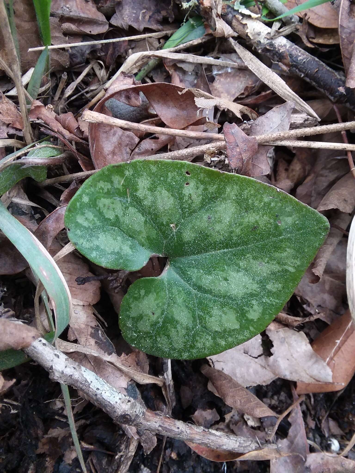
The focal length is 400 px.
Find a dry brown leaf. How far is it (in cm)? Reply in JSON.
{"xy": [160, 101], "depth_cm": 16.5}
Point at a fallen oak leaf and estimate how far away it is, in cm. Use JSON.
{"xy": [276, 365], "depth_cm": 17.2}
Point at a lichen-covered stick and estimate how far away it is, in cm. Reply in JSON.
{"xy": [130, 404], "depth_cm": 13.0}
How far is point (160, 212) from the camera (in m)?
0.14
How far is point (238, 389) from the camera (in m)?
0.17
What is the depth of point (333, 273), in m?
0.18
